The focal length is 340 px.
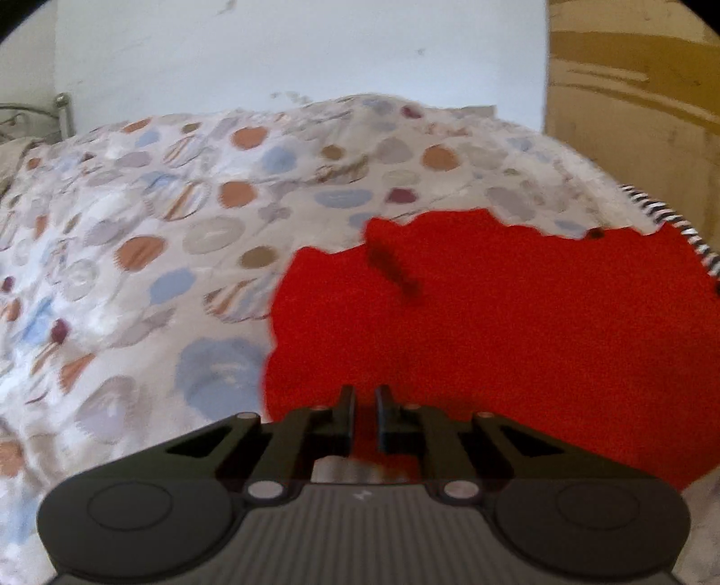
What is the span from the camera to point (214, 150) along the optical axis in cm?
43.9

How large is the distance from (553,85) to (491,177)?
123.0 centimetres

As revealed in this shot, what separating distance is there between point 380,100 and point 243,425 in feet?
2.102

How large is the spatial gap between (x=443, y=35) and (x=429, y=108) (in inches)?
33.02

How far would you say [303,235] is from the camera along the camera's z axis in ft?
1.102

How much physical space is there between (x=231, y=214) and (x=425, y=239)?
24.2cm

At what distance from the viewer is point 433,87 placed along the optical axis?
45.51 inches

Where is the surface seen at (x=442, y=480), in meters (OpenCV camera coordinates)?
(0.016, 0.035, 0.061)

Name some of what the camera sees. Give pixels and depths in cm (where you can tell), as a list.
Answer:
- white wall [293,50]: 101.2 cm
- small bright red knitted garment [495,324]

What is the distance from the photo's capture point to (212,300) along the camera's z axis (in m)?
0.247

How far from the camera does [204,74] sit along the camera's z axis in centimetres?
100.8

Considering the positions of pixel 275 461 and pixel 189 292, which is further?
pixel 189 292

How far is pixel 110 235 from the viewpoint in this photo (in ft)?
0.978

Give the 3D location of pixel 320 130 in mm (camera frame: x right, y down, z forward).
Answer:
(-70, -288, 472)

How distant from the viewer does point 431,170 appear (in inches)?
17.61

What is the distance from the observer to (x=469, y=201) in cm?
37.9

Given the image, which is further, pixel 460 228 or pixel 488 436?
pixel 460 228
